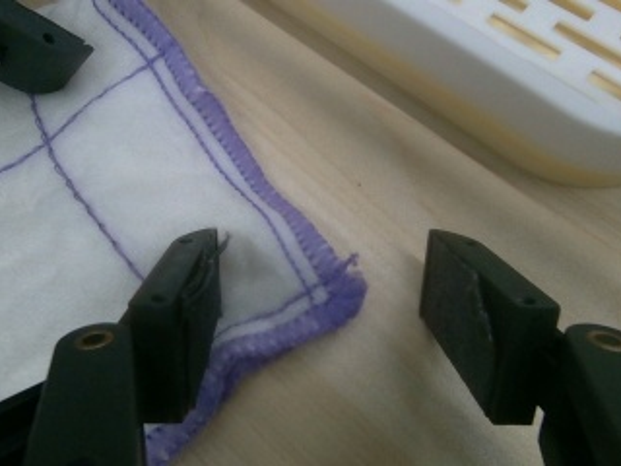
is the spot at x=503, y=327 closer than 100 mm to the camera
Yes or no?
yes

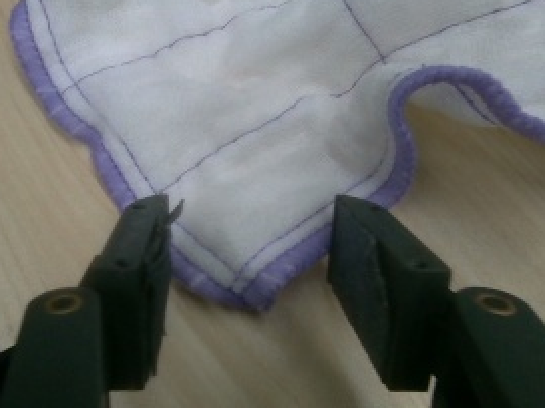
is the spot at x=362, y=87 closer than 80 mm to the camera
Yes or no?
no

